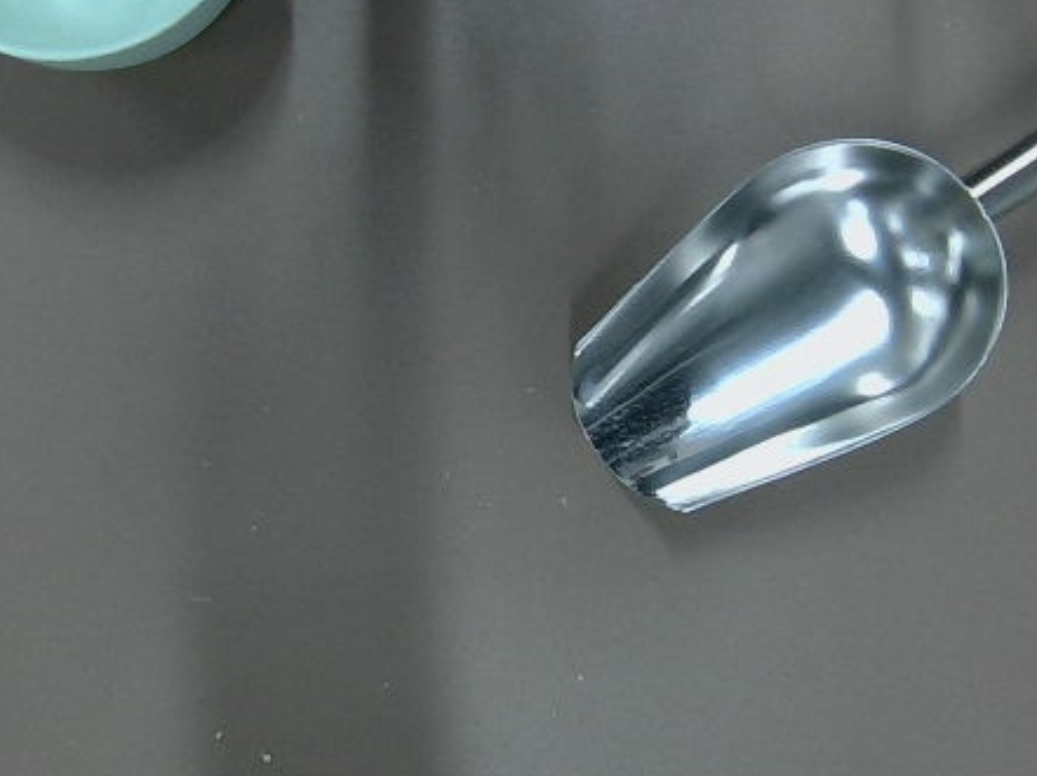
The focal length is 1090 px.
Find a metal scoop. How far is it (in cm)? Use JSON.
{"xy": [828, 306], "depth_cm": 37.3}
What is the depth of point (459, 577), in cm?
39.9
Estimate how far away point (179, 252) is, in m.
0.416
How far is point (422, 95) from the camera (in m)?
0.415
